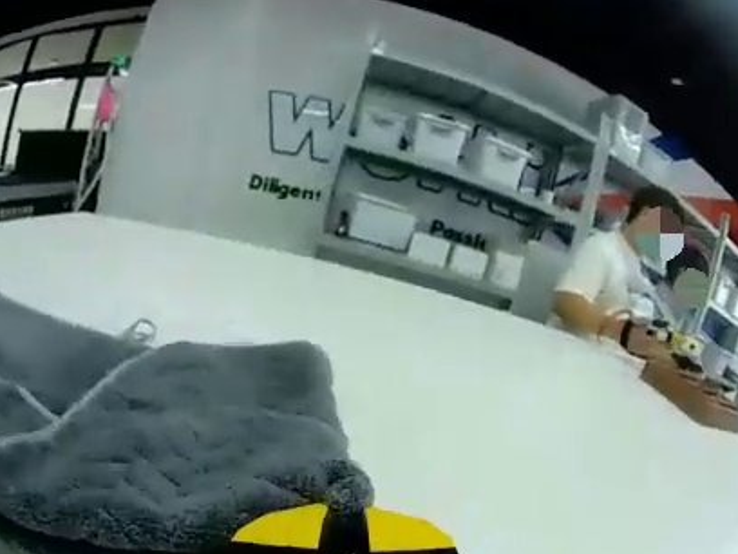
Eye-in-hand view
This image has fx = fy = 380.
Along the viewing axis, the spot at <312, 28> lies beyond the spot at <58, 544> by 2.29 m.
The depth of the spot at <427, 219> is 2.67 m.
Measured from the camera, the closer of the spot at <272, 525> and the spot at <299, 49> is the spot at <272, 525>.
